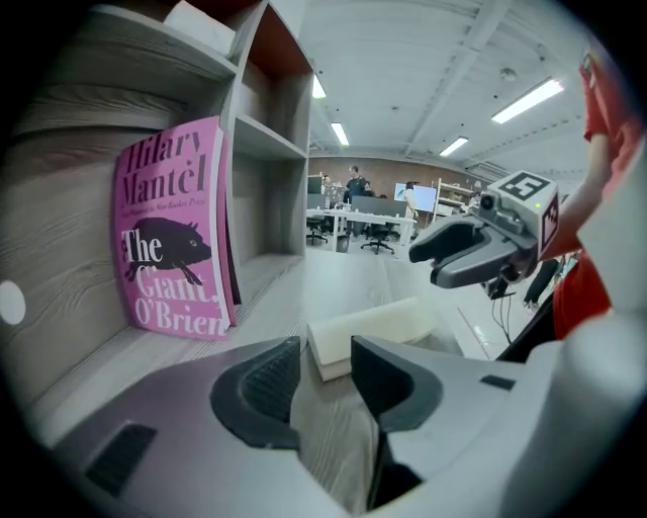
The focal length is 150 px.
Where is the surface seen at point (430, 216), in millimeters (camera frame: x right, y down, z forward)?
(2905, -1171, 3621)

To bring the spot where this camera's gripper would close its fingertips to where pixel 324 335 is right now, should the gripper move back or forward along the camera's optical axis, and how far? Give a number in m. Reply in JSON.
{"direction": "forward", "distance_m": 0.031}

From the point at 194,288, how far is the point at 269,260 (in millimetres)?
265

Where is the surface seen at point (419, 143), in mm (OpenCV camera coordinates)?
(2374, -2910, 2913)

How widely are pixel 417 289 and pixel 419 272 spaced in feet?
0.344

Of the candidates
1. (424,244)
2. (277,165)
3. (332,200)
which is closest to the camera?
(424,244)

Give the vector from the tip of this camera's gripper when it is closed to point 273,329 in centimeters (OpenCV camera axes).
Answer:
(-7.5, 3.9, 7.2)

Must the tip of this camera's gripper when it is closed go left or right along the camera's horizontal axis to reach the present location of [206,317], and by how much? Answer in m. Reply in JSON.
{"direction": "left", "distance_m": 0.140}

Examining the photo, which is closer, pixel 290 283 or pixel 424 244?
pixel 424 244

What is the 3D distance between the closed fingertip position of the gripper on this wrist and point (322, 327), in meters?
0.043

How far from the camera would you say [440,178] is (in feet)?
10.565

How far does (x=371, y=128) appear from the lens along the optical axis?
278.9 cm

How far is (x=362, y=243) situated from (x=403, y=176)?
2.370m

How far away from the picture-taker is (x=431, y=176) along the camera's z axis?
137.87 inches

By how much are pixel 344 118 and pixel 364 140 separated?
40.57 inches

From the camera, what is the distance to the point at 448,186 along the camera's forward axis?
317.8 centimetres

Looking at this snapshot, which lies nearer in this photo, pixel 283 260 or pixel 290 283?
pixel 290 283

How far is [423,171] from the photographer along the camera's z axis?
11.557 feet

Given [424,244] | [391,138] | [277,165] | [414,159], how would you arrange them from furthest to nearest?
[414,159]
[391,138]
[277,165]
[424,244]

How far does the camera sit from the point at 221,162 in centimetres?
13.5

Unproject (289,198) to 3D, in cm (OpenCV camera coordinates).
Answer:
(-9.9, -16.8, 40.6)

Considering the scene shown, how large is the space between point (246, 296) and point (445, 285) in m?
0.274

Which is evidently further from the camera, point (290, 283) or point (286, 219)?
point (286, 219)

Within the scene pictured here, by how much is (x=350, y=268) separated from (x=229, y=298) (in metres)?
0.277

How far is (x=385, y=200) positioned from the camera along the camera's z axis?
204.5 cm

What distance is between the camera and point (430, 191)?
3438 millimetres

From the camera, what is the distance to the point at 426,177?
3.547 meters
